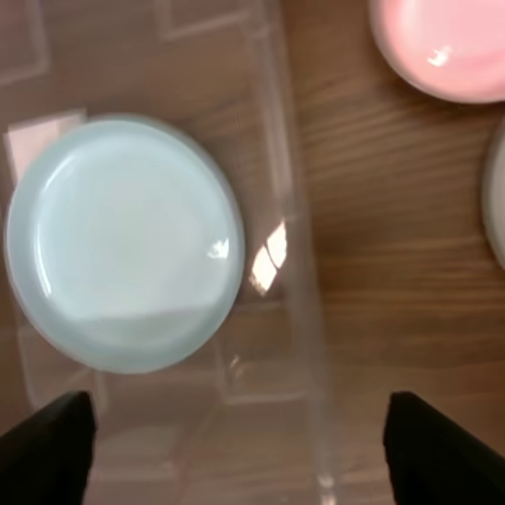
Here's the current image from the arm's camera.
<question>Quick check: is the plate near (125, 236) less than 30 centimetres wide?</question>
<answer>yep</answer>
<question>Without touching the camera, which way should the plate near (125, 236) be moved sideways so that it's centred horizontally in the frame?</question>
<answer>right</answer>
